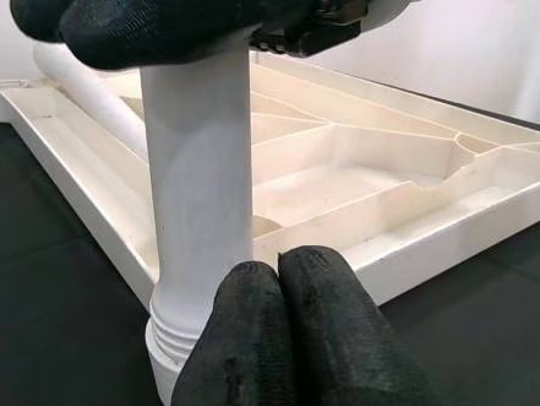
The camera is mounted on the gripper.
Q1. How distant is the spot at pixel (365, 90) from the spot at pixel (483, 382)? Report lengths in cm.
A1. 32.2

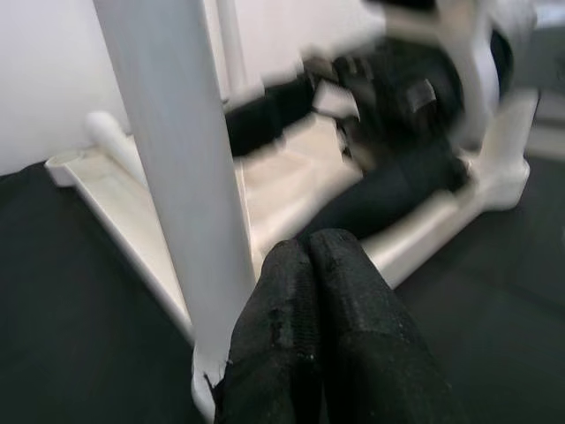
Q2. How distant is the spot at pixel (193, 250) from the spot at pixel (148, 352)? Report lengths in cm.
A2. 17.5

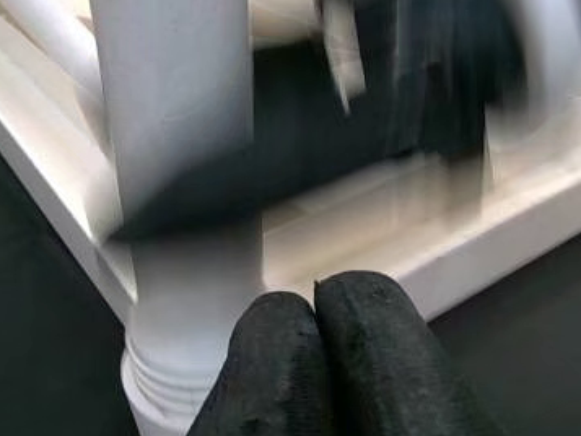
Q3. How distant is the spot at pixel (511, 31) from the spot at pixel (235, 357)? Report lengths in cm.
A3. 10.6

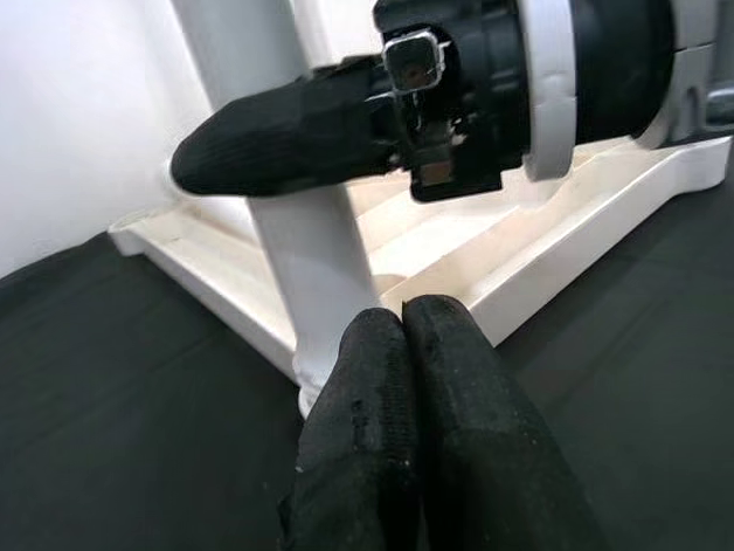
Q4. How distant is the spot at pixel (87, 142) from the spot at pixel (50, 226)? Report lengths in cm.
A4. 12.0

